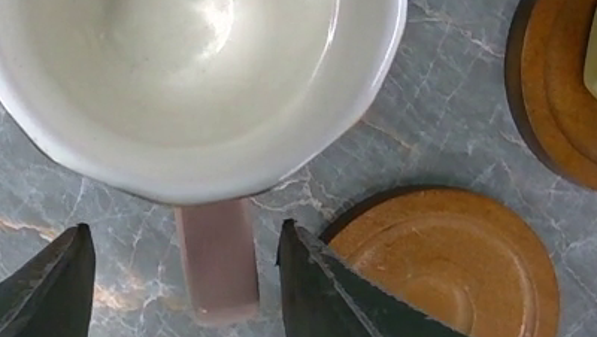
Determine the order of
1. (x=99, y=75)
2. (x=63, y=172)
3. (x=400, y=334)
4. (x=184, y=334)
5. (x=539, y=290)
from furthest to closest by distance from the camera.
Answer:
(x=539, y=290) → (x=184, y=334) → (x=63, y=172) → (x=99, y=75) → (x=400, y=334)

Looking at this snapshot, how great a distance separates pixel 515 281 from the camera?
0.273 metres

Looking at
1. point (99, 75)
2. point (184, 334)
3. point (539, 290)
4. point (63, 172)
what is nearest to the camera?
point (99, 75)

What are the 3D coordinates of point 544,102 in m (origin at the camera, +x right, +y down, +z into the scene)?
(0.092, -0.025, 0.263)

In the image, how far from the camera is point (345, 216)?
0.847 feet

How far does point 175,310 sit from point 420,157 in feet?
0.375

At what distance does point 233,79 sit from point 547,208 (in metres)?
0.186

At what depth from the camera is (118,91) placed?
0.433 feet

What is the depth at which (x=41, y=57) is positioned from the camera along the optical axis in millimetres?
117

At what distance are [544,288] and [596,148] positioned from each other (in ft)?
0.193

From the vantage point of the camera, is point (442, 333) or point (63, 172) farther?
point (63, 172)

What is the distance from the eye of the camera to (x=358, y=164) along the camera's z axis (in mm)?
260

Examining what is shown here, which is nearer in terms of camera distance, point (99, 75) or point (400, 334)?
point (400, 334)

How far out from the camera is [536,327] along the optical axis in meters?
0.278

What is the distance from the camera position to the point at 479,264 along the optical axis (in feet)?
0.886

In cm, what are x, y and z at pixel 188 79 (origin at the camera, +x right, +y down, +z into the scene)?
(-2.5, -2.0, 14.2)

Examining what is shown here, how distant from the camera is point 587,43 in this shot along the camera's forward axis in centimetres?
26.3

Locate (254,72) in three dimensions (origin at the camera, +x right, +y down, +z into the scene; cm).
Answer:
(-1.0, -2.1, 14.0)

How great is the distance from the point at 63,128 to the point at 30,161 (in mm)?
126

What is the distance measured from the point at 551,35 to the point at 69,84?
198 mm

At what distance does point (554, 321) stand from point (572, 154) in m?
0.069

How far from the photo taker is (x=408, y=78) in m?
0.259
